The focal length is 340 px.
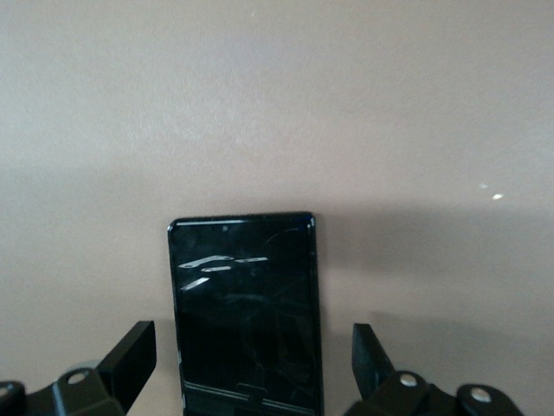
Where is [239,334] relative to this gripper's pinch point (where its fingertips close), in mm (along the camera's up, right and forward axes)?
(-2, -9, 1)

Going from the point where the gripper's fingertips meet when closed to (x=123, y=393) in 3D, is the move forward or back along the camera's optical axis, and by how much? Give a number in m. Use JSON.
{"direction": "back", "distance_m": 0.046}

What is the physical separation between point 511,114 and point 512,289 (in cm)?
8.3

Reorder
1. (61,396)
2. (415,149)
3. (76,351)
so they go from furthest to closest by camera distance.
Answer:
1. (76,351)
2. (415,149)
3. (61,396)

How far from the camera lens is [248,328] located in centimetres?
16.4

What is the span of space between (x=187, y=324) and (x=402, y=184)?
0.415 ft

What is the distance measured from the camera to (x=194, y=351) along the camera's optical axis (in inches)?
6.62

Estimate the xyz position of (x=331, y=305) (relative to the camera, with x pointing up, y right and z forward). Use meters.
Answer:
(-0.048, 0.026, 0.168)

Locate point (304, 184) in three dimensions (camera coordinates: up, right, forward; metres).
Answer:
(0.012, 0.012, 0.164)

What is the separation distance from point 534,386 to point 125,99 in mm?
248

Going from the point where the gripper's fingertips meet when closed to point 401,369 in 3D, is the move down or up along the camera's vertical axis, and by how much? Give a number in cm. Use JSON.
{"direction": "down", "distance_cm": 2.2}

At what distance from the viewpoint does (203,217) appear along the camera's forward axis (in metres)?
0.166

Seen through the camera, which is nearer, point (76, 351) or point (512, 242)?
point (512, 242)

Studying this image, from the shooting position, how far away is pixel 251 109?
0.162m

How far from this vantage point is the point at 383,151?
0.522ft

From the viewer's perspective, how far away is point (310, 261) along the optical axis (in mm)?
158

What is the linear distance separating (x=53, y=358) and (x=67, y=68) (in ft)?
0.510

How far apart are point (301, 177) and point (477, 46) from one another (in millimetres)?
100

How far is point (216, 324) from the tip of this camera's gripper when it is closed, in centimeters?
2.0

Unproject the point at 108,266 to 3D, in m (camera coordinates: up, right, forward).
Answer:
(-0.030, -0.090, 0.176)

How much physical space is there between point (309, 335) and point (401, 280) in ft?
0.172

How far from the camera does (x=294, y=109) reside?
161mm

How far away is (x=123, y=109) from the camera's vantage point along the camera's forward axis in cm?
16.7

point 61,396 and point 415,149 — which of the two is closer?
point 61,396

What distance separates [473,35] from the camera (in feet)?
0.496

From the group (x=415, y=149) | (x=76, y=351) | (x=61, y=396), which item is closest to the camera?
(x=61, y=396)
